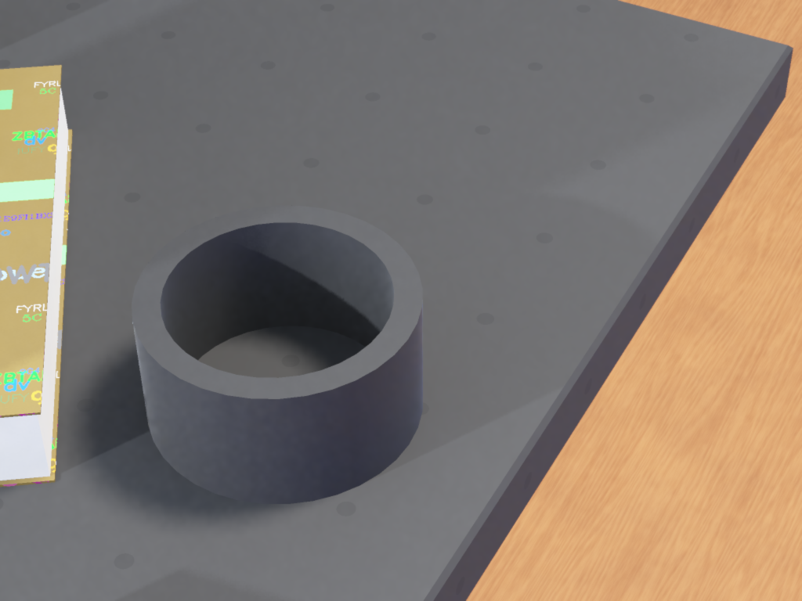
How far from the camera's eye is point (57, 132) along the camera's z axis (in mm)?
670

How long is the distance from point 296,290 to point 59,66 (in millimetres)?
155

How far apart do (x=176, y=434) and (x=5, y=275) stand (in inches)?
3.59

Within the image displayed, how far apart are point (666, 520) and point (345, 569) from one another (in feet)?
3.48

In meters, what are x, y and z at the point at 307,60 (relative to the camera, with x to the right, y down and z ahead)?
(-0.040, -0.103, 0.761)

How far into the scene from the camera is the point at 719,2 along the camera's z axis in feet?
7.24

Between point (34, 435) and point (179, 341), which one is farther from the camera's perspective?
point (179, 341)

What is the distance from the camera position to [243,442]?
554 millimetres

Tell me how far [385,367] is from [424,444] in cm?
4.8

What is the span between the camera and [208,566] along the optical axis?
1.815 ft

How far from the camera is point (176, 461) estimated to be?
57.9 cm

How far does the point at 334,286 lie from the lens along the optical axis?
61.8 centimetres

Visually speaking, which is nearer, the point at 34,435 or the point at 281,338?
the point at 34,435

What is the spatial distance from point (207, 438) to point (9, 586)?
0.08 metres

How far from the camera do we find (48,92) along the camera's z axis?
689 mm

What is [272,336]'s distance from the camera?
2.072 ft

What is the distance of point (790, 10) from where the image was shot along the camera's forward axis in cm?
219.2

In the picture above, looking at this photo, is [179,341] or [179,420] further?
[179,341]

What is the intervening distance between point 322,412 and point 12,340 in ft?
0.37

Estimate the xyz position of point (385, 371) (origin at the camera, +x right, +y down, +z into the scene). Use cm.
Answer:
(-0.5, 2.2, 55.4)

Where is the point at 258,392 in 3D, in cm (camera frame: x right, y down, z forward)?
(-4.4, 2.8, 54.2)
